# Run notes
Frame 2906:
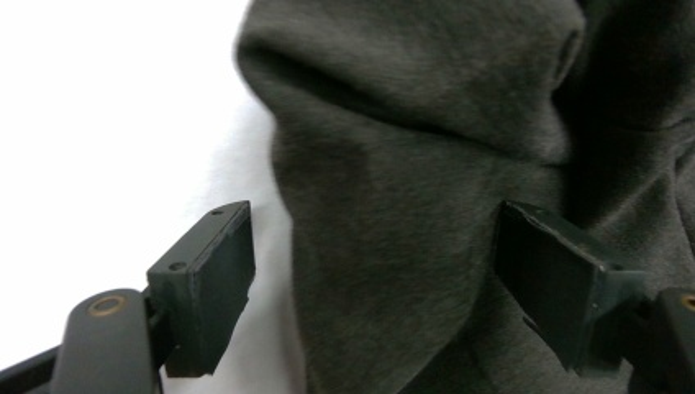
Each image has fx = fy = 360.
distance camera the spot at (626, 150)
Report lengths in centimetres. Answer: 12.0
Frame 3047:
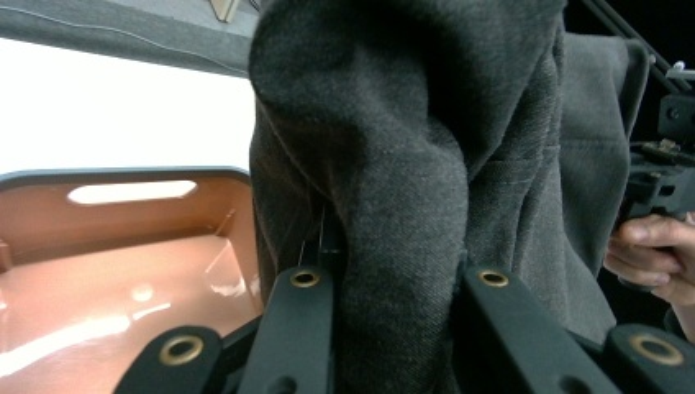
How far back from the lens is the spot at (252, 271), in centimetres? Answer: 33.1
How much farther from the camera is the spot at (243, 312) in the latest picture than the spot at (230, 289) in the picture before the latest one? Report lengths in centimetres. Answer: 23.7
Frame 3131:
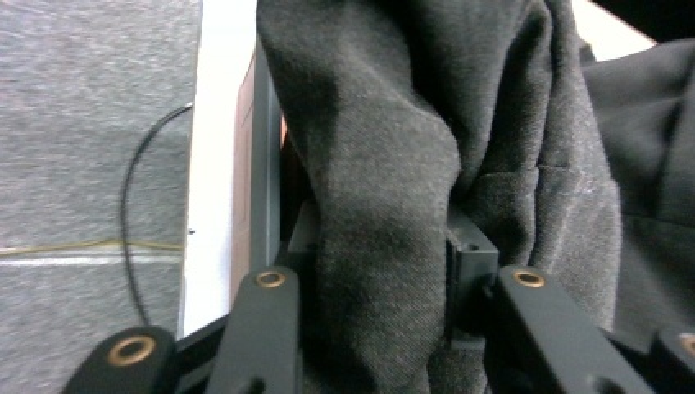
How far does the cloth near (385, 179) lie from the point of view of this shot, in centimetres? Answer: 7.1
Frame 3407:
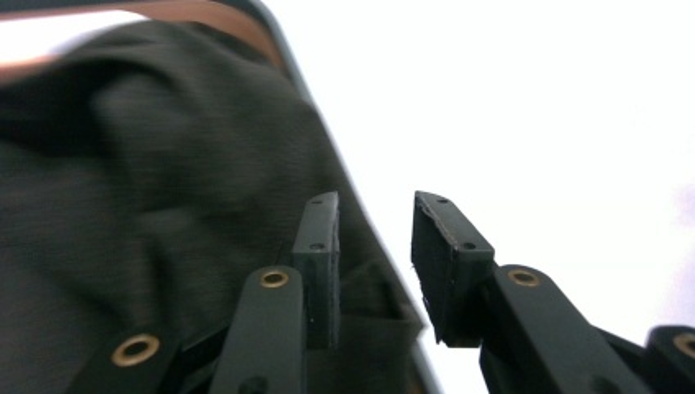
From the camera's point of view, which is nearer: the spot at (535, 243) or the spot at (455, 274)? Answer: spot at (455, 274)
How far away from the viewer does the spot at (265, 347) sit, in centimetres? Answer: 5.4
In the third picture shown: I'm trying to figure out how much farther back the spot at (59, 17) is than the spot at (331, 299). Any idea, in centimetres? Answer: 64.1
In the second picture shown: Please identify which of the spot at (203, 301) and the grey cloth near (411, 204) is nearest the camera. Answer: grey cloth near (411, 204)
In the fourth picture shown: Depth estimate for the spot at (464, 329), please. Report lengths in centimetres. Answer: 8.0
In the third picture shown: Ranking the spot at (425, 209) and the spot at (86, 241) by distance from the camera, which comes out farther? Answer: spot at (86, 241)
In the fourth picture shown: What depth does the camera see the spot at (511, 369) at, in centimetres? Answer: 6.3
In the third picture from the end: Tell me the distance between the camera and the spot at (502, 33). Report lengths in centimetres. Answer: 6.9
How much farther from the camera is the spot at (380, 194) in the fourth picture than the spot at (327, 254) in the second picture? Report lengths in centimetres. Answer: 15.5
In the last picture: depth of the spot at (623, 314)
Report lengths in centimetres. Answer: 25.4
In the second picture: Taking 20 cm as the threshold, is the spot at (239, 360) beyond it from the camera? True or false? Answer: false
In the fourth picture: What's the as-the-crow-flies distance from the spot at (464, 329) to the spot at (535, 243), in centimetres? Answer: 20.6
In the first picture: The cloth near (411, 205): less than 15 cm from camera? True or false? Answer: true
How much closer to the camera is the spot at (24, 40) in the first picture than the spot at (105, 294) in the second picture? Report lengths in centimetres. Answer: 16.7
